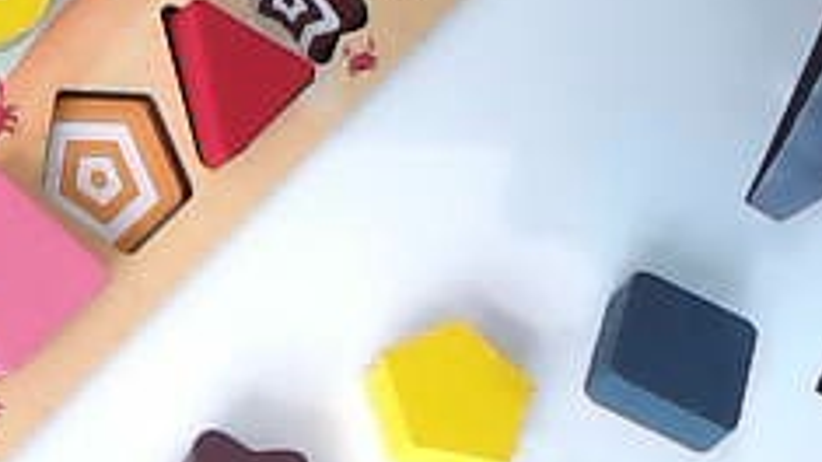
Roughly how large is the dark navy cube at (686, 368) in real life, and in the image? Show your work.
Physical span: about 3.6 cm
Opposite edges: (602, 326), (743, 397)
Span in pixels = sqrt((743 - 602)^2 + (397 - 326)^2) = 158 px
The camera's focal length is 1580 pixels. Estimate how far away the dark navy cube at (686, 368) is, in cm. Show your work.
Distance = focal length * physical span / span in pixels = 1580 * 3.6 / 158 = 36.0 cm
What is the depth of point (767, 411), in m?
0.38
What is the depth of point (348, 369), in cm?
34.8
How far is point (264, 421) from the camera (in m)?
0.34
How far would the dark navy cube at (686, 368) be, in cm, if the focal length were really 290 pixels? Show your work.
Distance = focal length * physical span / span in pixels = 290 * 3.6 / 158 = 6.6 cm
